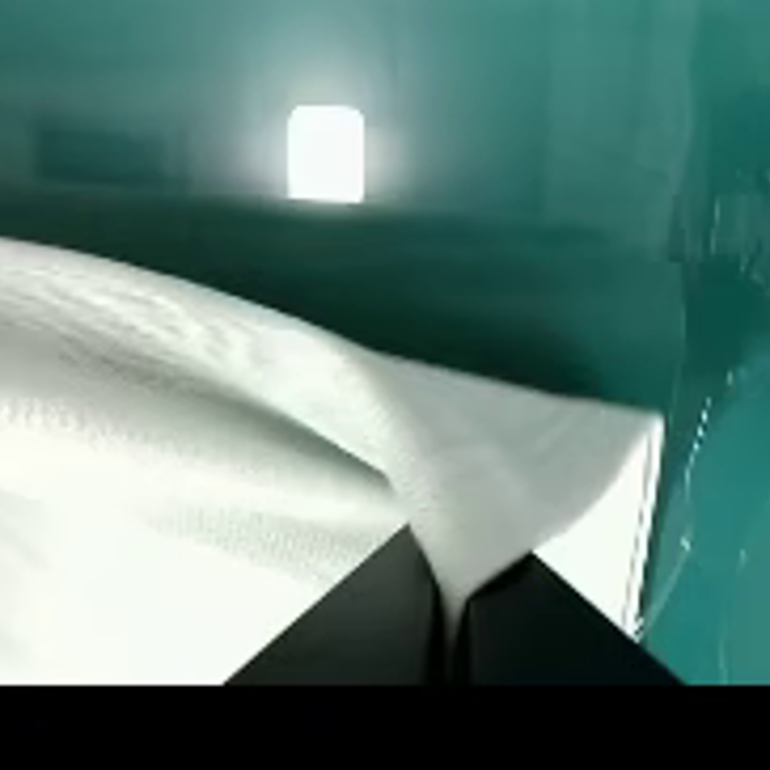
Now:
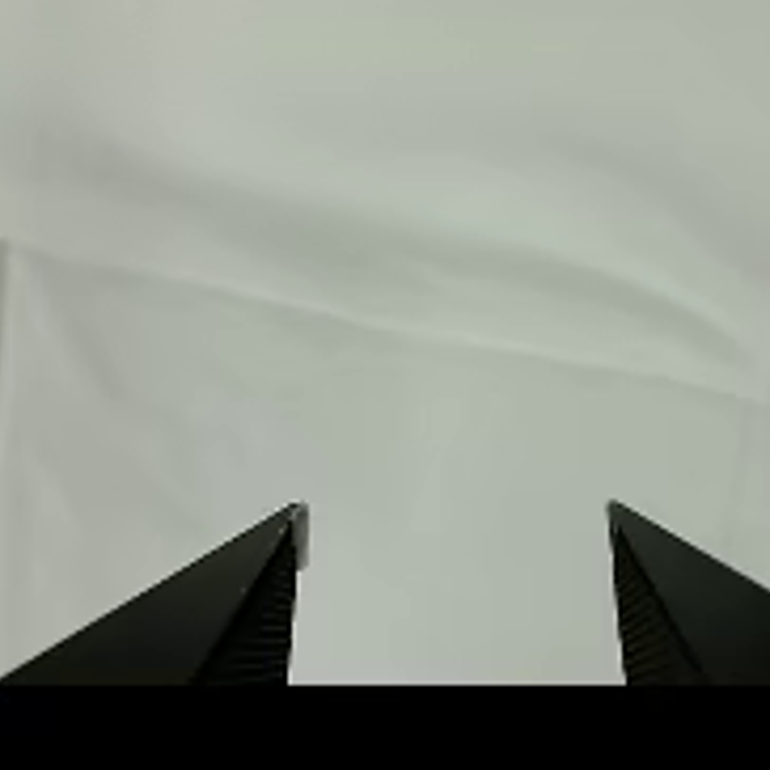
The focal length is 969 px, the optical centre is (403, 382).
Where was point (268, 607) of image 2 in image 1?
on the gripper
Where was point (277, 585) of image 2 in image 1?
on the gripper
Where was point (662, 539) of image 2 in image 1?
on the gripper
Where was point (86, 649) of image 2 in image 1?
on the gripper
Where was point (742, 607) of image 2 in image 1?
on the gripper
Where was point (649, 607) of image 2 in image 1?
on the gripper
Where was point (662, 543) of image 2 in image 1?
on the gripper
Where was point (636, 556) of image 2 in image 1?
on the gripper
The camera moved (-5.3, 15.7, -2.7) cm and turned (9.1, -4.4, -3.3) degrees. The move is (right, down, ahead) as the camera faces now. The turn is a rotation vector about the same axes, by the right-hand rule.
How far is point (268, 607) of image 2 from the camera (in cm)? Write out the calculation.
Match in image 1: it moves with the camera, so can't triangulate
Depth ≈ 14.6 cm
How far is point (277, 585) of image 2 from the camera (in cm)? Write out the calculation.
Match in image 1: it moves with the camera, so can't triangulate
Depth ≈ 15.0 cm
